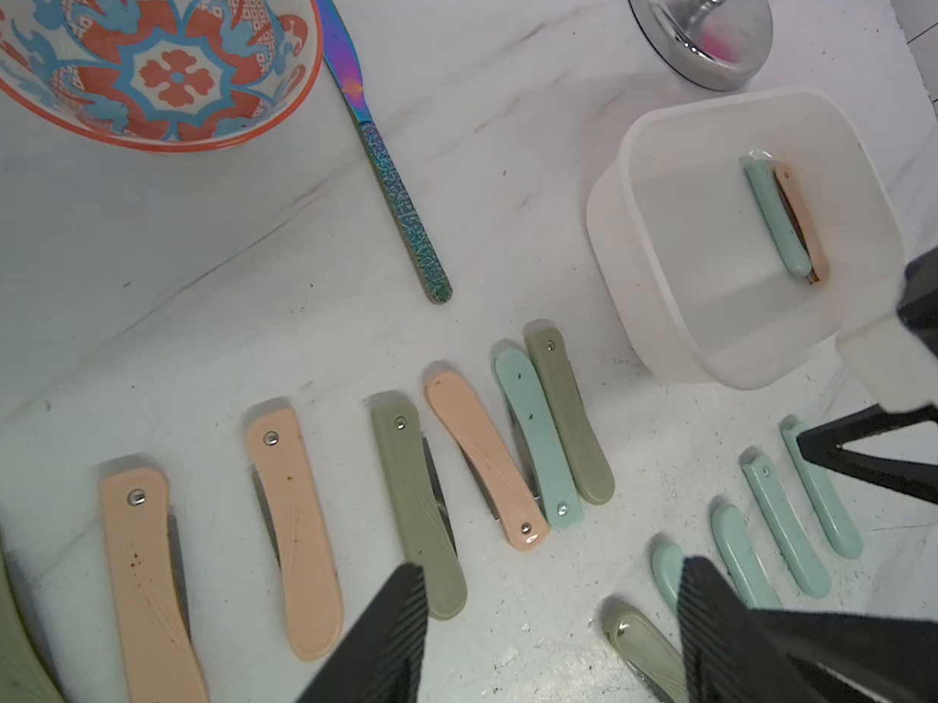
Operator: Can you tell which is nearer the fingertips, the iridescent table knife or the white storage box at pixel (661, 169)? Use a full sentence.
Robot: The hand is nearer to either the iridescent table knife or the white storage box, and that one is the iridescent table knife.
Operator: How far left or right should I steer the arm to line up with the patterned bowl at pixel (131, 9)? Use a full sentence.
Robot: Centering the tool tip on the patterned bowl calls for a sideways translation of 0.189 m to the left.
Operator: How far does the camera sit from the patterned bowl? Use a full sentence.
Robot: The depth of the patterned bowl is 0.238 m.
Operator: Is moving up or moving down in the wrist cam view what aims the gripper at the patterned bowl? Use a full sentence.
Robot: To be aimed dead at the patterned bowl, I should move in my camera view up.
